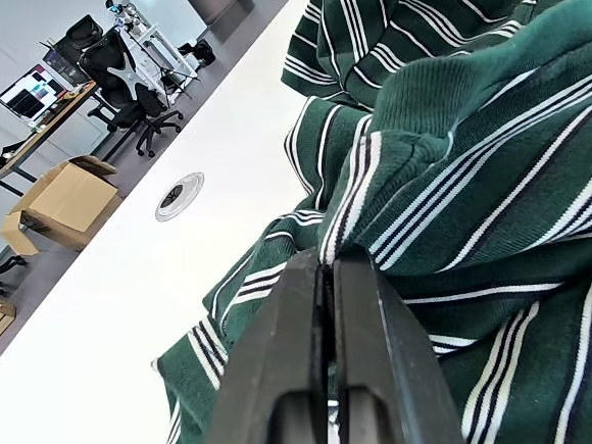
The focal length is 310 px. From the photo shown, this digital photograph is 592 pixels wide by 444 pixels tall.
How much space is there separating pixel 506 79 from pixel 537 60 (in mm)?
10

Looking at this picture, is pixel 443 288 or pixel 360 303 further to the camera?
pixel 443 288

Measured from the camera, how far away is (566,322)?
84mm

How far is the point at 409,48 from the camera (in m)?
0.188

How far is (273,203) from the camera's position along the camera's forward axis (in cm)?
24.7

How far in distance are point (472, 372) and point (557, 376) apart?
2.4 cm

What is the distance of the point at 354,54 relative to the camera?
0.195m

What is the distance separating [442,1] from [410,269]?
18.2 centimetres

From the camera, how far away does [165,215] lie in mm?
340

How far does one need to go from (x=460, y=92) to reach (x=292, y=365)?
74 millimetres

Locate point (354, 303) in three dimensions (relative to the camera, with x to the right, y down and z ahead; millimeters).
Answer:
(12, 16, 59)

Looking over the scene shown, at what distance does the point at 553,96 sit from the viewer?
0.083m

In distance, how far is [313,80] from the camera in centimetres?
20.9

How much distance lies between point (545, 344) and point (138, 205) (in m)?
0.418

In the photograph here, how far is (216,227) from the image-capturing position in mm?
273

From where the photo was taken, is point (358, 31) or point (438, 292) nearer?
point (438, 292)

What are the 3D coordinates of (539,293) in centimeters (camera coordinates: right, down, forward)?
(6.5, 1.9, 8.0)

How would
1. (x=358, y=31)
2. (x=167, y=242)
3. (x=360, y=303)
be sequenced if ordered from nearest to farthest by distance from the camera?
(x=360, y=303) < (x=358, y=31) < (x=167, y=242)

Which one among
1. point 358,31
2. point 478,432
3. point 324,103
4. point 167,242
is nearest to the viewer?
point 478,432

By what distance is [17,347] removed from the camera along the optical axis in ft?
1.110

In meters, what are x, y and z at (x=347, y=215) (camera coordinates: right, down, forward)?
(0.013, -0.001, 0.075)

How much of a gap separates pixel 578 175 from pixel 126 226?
41.1cm

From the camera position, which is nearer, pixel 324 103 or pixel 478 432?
pixel 478 432
